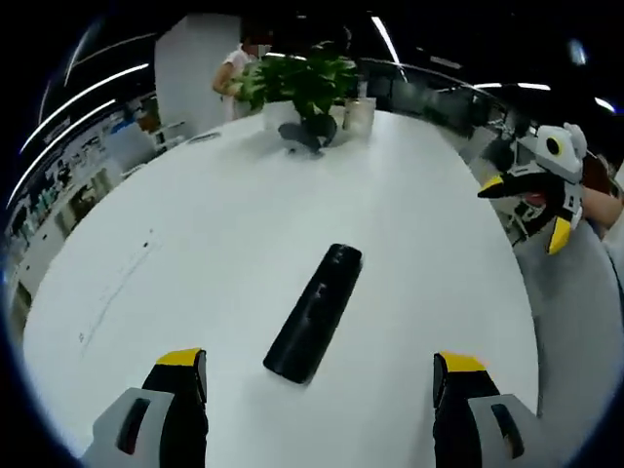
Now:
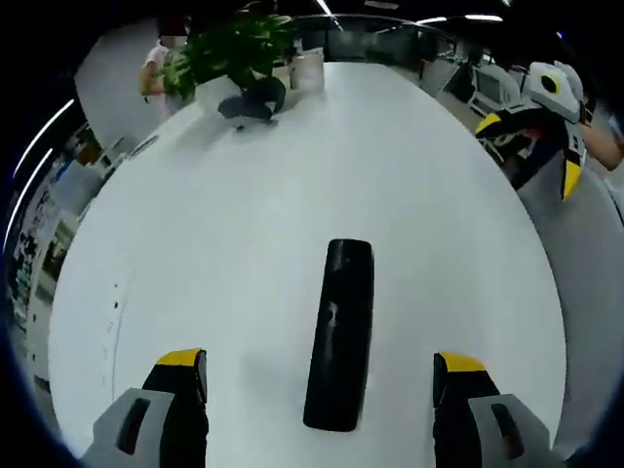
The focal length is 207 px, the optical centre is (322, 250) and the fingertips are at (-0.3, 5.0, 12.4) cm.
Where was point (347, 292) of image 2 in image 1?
[334, 280]
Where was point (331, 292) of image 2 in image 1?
[324, 274]
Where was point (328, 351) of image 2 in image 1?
[303, 317]
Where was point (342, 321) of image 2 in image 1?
[322, 300]
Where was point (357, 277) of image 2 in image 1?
[344, 273]
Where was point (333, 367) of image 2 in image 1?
[304, 330]
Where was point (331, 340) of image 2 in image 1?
[308, 311]
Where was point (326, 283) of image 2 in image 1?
[320, 269]
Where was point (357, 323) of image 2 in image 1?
[331, 308]
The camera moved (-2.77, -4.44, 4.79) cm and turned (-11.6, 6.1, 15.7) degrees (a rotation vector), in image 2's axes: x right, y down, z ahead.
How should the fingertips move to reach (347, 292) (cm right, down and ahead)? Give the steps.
In image 1: (334, 280)
Lens distortion: small
Corrected for the turn = (334, 280) rotated by (11.6, -6.1, -15.7) degrees = (314, 237)
Disparity in y = 237 - 292 = -55 px
Pixels from centre = 237 - 250 = -13 px
Depth = (focal length × move down - pixels from centre × move ahead) / disparity = (207 × (-4.44) - (-13) × 4.79) / (-55) = (-919.08 - (-62.27)) / (-55) = -856.81 / (-55) = 15.6 cm
Right of the camera = (x - centre x) × depth / focal length = (347 - 322) × 15.6 / 207 = 1.9 cm
Down from the camera = (y - centre y) × depth / focal length = (292 - 250) × 15.6 / 207 = 3.2 cm
Offset = (right, down, depth) - fingertips = (1.9, 3.2, 15.6) - (-0.3, 5.0, 12.4) = (2.2, -1.8, 3.2) cm
Would closing now pinch that exact spot? no
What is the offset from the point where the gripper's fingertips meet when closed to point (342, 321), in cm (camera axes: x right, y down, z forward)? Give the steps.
In image 1: (322, 300)
Lens distortion: small
Corrected for the turn = (322, 300) rotated by (11.6, -6.1, -15.7) degrees = (308, 259)
Disparity in y = 259 - 321 = -62 px
Pixels from centre = 259 - 250 = 9 px
Depth = (focal length × move down - pixels from centre × move ahead) / disparity = (207 × (-4.44) - 9 × 4.79) / (-62) = (-919.08 - 43.11) / (-62) = -962.19 / (-62) = 15.5 cm
Right of the camera ≈ 1.6 cm
Down from the camera ≈ 5.5 cm
Offset = (right, down, depth) - fingertips = (1.6, 5.5, 15.5) - (-0.3, 5.0, 12.4) = (1.9, 0.5, 3.1) cm
Would closing now pinch that exact spot? no
